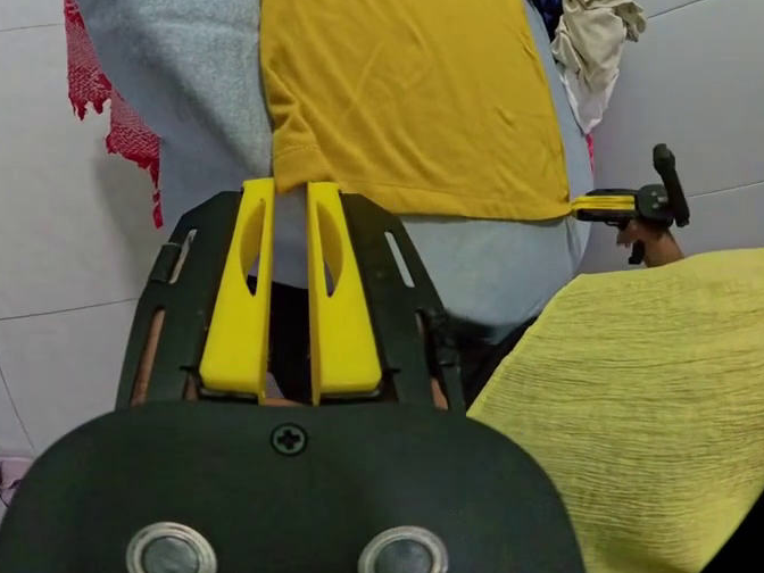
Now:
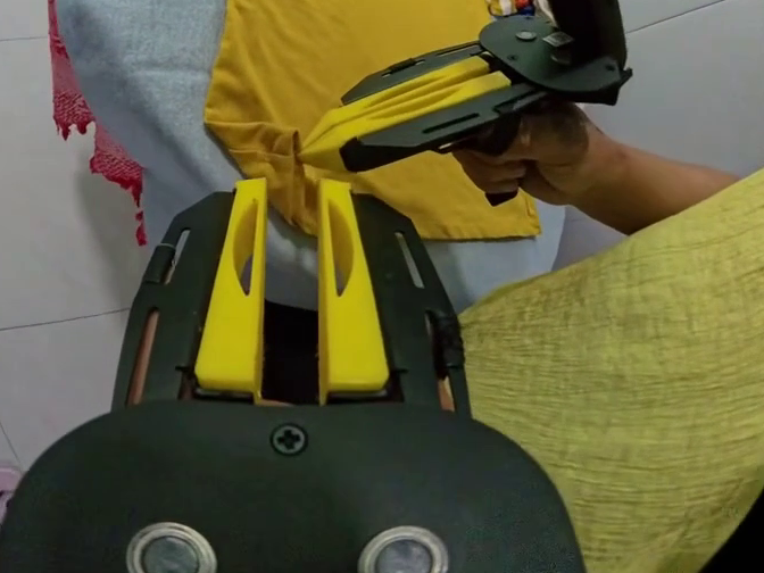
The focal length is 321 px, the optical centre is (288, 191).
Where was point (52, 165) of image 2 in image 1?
[70, 152]
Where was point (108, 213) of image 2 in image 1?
[126, 200]
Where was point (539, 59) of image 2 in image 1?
moved
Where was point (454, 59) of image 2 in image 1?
moved
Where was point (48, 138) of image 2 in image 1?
[65, 123]
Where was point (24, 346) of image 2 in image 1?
[40, 333]
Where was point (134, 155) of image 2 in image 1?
[151, 123]
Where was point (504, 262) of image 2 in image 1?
[539, 246]
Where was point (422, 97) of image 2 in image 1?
moved
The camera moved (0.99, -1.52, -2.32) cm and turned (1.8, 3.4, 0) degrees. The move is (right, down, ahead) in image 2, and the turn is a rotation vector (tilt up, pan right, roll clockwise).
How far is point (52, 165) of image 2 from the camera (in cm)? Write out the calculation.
Match in image 1: (70, 152)
Lens distortion: too large to triangulate
Estimated depth ≈ 77.8 cm
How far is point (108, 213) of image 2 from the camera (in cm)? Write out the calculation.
Match in image 1: (126, 200)
Lens distortion: too large to triangulate
Estimated depth ≈ 84.6 cm
